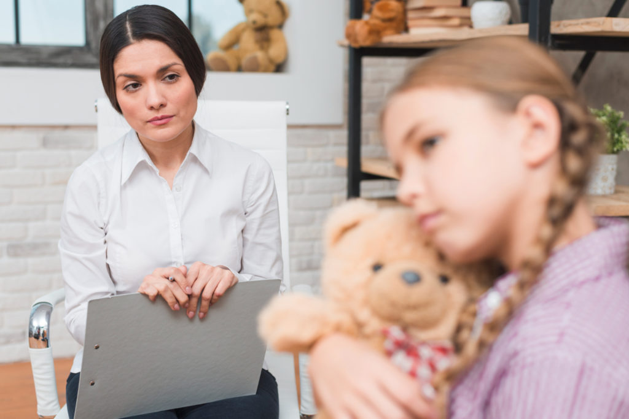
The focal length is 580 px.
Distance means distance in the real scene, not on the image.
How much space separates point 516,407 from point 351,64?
6.23 feet

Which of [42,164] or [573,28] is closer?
[573,28]

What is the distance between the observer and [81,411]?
0.96 m

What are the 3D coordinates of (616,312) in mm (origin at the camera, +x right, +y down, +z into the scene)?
(235, 80, 454)

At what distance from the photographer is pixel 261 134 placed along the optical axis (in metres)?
1.68

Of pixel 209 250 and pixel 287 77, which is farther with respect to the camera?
pixel 287 77

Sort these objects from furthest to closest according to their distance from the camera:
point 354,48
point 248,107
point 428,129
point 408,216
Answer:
point 354,48, point 248,107, point 408,216, point 428,129

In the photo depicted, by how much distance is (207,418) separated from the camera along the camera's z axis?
40.9 inches

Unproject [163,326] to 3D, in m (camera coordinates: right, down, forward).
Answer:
(-0.24, 0.19, 0.94)

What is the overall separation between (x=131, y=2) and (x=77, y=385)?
1.90 metres

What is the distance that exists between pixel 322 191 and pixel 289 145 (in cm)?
27

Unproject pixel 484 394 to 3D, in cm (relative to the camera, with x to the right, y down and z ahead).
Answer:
(14, 15, 46)

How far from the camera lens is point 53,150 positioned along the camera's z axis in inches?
93.6

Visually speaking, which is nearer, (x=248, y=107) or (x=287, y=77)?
(x=248, y=107)

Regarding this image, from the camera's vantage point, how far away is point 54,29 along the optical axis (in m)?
2.52

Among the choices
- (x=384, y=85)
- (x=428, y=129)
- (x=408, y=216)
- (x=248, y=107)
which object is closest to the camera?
(x=428, y=129)

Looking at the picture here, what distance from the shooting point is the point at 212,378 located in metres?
1.03

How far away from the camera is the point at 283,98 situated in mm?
2564

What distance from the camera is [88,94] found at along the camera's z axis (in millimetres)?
2342

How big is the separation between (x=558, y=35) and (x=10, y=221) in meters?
2.11

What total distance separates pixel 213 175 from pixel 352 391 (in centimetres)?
87

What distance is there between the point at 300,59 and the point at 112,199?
155cm

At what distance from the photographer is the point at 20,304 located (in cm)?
240
